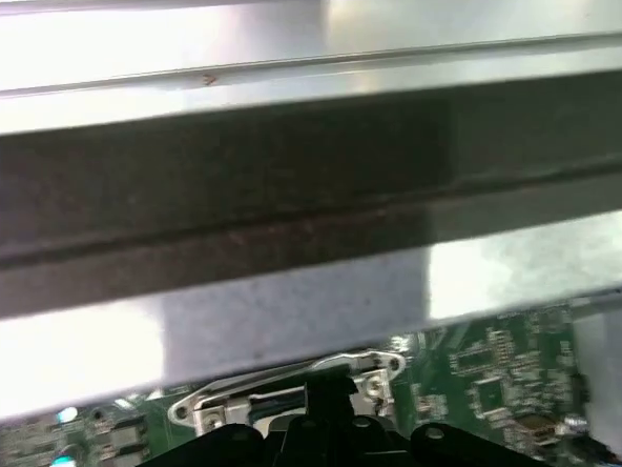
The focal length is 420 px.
- What's the z-distance of the spot at pixel x=588, y=458 from the camera?
- Somewhere near 19.7cm.
- distance from camera to the cover seen at x=267, y=402?
- The cover seen at x=267, y=402 sits about 17.3cm away.
- Please tell me the depth of the spot at pixel x=489, y=459 as seen from the camera.
- It's 9.5cm away.
